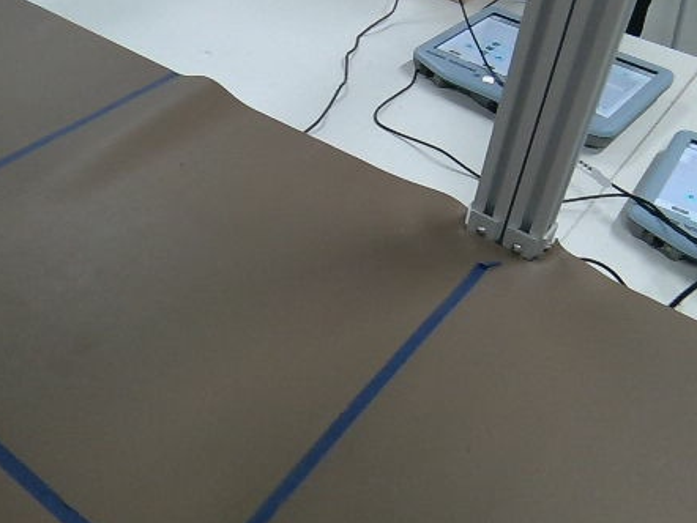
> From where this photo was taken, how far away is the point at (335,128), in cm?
About 92.0 cm
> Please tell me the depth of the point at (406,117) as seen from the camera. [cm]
About 95.0 cm
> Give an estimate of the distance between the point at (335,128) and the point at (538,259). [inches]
About 15.8 in
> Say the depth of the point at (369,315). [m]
About 0.542 m
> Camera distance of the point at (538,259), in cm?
About 59.7 cm
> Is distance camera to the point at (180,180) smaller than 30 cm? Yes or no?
No
